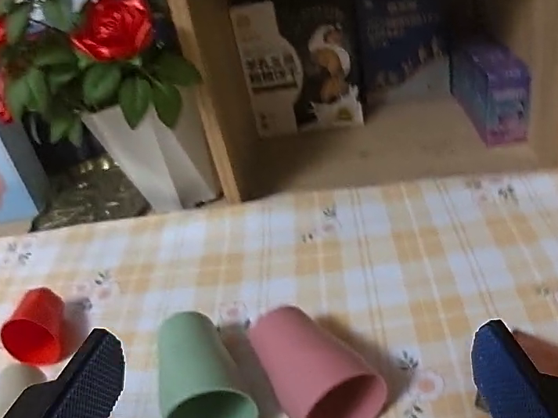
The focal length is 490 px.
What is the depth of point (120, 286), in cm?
51.2
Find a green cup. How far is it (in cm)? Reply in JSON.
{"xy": [194, 365], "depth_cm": 33.2}
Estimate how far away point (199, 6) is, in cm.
49.1
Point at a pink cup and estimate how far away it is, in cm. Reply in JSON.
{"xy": [342, 404], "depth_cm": 35.0}
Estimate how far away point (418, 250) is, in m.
0.481
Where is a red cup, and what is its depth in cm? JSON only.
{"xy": [34, 329], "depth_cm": 44.4}
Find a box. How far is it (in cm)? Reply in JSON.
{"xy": [490, 78], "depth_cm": 58.9}
